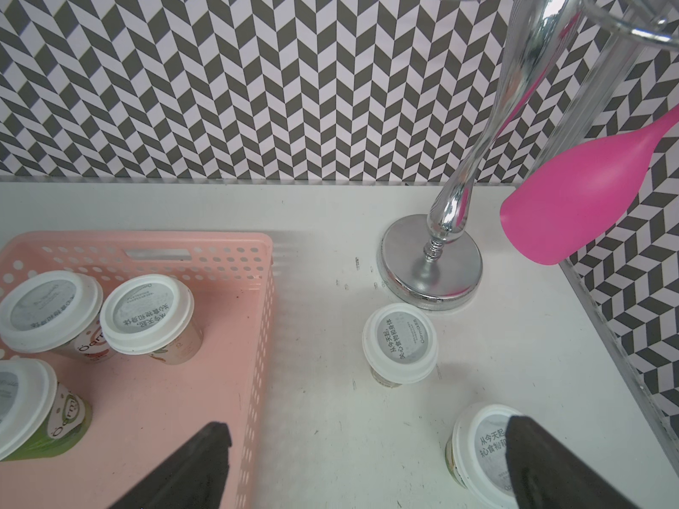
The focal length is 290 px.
Straight-line distance, the spot at pixel (125, 174) to the loose cup at pixel (399, 341)? Round it.
=> 51 centimeters
Straight-line distance, the hidden cup at pixel (479, 440) to the spot at pixel (331, 306)? Round it.
=> 20 centimeters
Straight-line distance, the table at pixel (318, 396) to the spot at pixel (663, 418)? Round it.
=> 45 centimeters
Straight-line distance, the spot at pixel (629, 273) to the spot at pixel (565, 100)? Round it.
=> 26 centimeters
Straight-line distance, the spot at pixel (32, 362) to the spot at pixel (270, 430)? Round it.
=> 20 centimeters
How far back from the lens is the loose cup at pixel (399, 341)? Round it.
=> 27 centimeters
